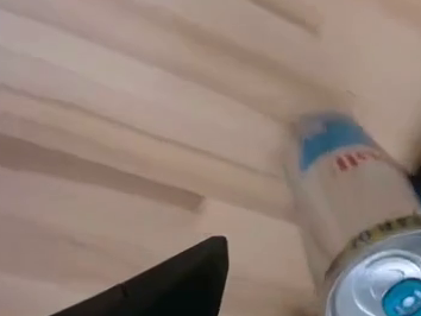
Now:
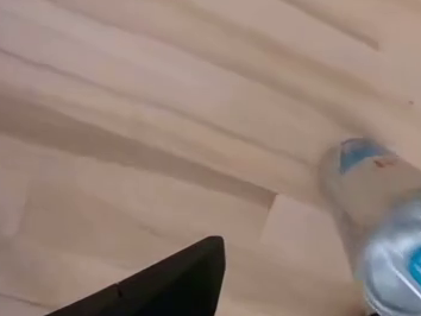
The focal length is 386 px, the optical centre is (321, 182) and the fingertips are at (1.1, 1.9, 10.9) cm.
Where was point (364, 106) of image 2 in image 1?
[301, 99]
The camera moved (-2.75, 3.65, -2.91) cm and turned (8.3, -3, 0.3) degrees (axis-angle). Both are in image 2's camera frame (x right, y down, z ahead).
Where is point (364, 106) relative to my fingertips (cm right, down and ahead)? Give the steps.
In image 1: (301, 99)
Lens distortion: small
Without the rotation = (301, 99) rotated by (-8.3, 3, -0.3) degrees = (321, 156)
Disparity in y = 156 - 106 = 50 px
Pixels from centre = 156 - 182 = -26 px
Depth = (focal length · move down - pixels from centre · move ahead) / disparity = (386 · 3.65 - (-26) · (-2.91)) / 50 = (1408.9 - 75.66) / 50 = 1333.24 / 50 = 26.7 cm
Right of the camera = (x - centre x) · depth / focal length = (364 - 321) · 26.7 / 386 = 3.0 cm
Down from the camera = (y - centre y) · depth / focal length = (106 - 182) · 26.7 / 386 = -5.3 cm
Offset = (right, down, depth) - fingertips = (3.0, -5.3, 26.7) - (1.1, 1.9, 10.9) = (1.9, -7.2, 15.8) cm
Would closing now pinch that exact spot? no
